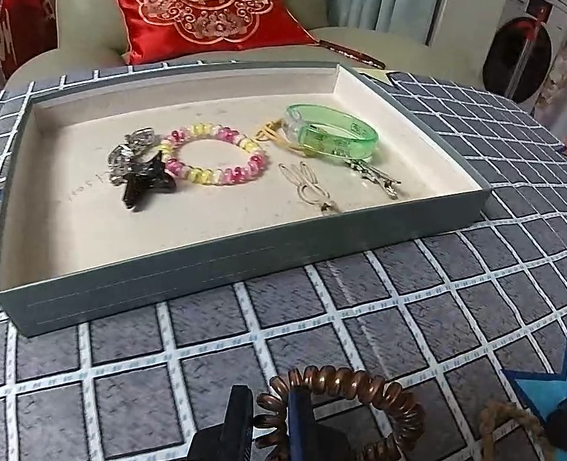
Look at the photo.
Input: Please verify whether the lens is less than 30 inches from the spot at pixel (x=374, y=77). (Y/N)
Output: Y.
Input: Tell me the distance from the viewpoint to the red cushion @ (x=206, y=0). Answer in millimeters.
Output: 732
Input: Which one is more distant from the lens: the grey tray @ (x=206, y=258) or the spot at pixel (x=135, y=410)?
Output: grey tray @ (x=206, y=258)
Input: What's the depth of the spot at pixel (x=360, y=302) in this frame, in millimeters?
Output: 190
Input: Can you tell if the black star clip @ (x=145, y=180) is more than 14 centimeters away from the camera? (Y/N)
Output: Y.
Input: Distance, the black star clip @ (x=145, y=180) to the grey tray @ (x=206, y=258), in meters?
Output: 0.082
